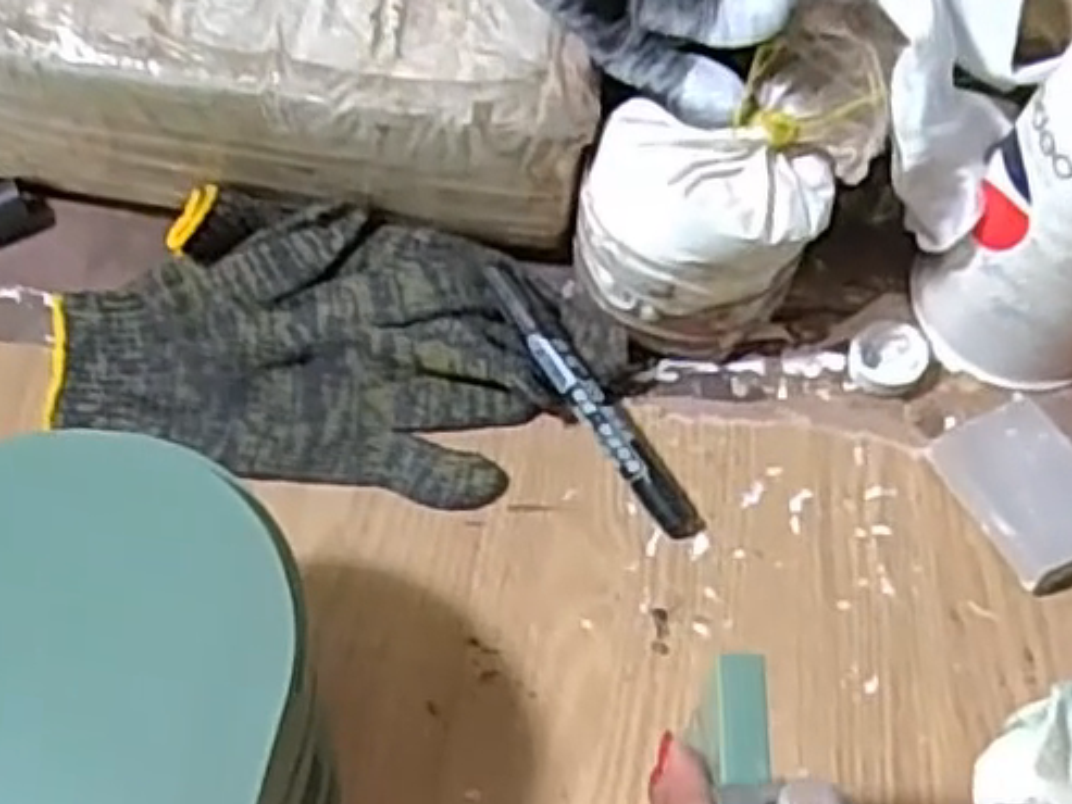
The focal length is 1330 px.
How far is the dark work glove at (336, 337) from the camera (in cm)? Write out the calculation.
Edges: (54, 318), (560, 403)
Physical size ≈ 20.6 cm
Apparent size = sqrt((560 - 54)^2 + (403 - 318)^2) = 513 px
Depth = focal length * physical size / apparent size = 1330 * 20.6 / 513 = 53.4 cm
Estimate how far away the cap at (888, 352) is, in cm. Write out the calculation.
Edges: (846, 357), (931, 357)
Physical size ≈ 3.5 cm
Apparent size = 931 - 846 = 85 px
Depth = focal length * physical size / apparent size = 1330 * 3.5 / 85 = 54.8 cm
